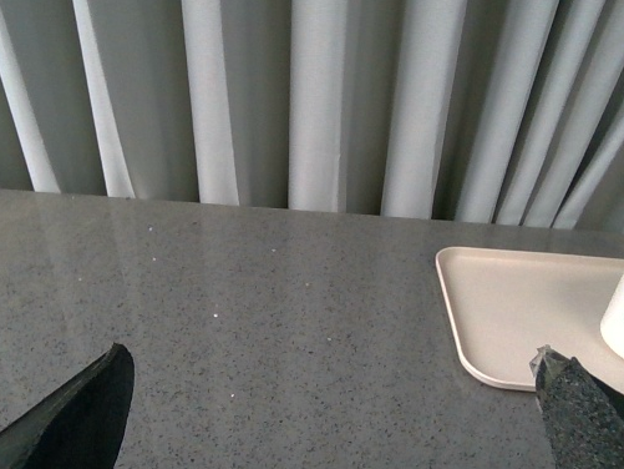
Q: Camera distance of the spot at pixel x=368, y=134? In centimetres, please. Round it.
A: 66 centimeters.
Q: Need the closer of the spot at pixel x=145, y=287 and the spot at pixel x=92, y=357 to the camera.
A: The spot at pixel x=92, y=357.
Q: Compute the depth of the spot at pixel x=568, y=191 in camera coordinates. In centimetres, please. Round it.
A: 67 centimeters.
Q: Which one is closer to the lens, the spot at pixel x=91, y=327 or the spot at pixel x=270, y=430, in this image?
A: The spot at pixel x=270, y=430.
